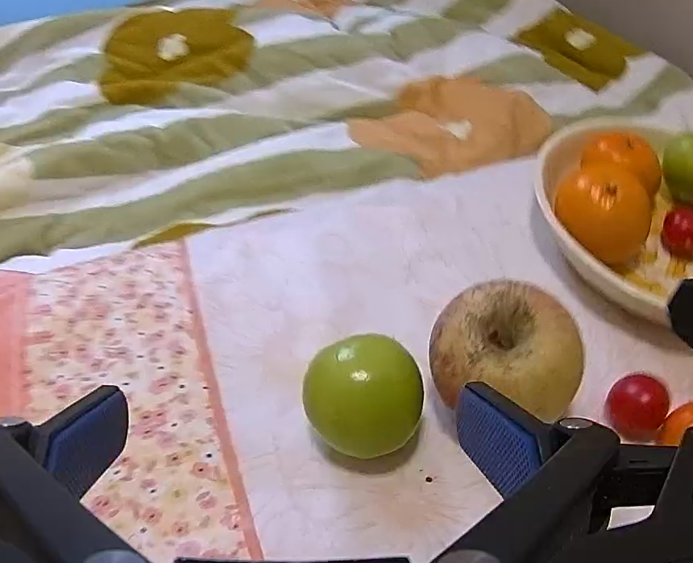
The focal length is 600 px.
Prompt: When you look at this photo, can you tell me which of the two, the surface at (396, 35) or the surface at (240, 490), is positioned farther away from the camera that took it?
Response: surface at (396, 35)

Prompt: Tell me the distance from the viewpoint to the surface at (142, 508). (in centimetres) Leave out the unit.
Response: 25.9

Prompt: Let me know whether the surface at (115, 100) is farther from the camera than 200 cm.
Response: no

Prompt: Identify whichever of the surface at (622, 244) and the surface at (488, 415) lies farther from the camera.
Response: surface at (622, 244)

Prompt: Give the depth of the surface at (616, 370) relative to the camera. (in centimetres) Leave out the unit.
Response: 30.8

